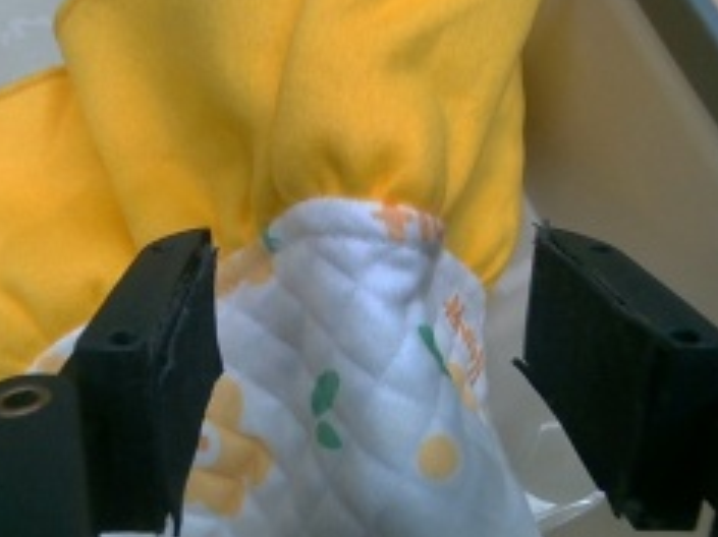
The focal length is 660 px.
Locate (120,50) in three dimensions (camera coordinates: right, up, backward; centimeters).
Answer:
(-5.4, 5.0, -14.4)

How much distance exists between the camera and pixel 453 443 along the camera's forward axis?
0.351 ft

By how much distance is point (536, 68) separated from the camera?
6.97 inches

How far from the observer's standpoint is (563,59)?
16.6 cm

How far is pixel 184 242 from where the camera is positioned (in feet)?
0.311

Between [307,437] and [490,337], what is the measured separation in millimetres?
90

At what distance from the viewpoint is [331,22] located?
10.7cm

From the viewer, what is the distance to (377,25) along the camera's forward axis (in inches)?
4.28

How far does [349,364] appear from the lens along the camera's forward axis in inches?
4.23

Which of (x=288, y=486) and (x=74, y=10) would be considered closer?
(x=288, y=486)

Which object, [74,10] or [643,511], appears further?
[74,10]

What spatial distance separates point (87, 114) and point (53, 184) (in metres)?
0.020

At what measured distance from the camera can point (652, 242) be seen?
0.162 meters

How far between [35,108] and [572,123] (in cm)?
13.7

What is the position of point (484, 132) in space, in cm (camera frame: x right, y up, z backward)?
(2.4, 2.6, -12.7)

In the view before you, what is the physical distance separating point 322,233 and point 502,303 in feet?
0.338

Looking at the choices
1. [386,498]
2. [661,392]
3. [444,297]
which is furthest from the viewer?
[444,297]

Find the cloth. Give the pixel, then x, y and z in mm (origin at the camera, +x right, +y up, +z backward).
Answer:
[331, 379], at (-5, -18, -111)
